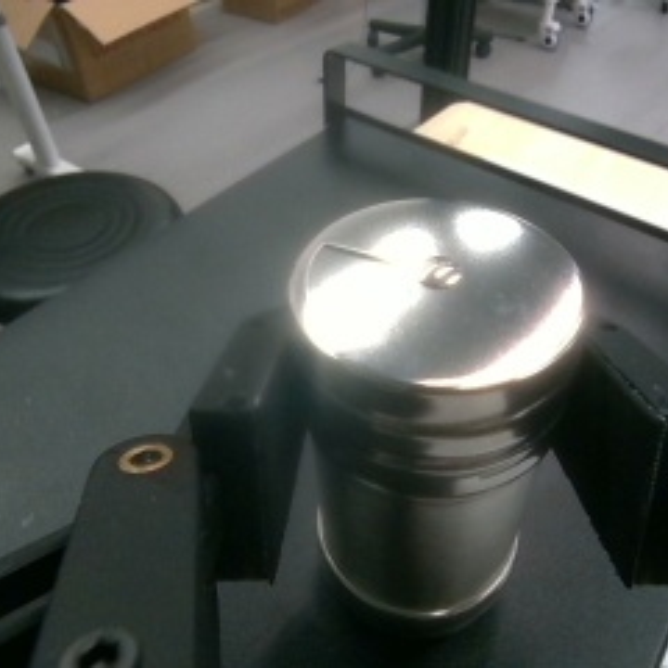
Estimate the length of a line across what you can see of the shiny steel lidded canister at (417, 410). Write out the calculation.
Actual size ≈ 3.1 cm
Endpoints: (310, 424), (562, 392)
Size in the image = √((562 - 310)² + (424 - 392)²) = 254 px
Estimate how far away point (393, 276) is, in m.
0.071
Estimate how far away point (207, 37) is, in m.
2.314
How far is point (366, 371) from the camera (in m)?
0.062
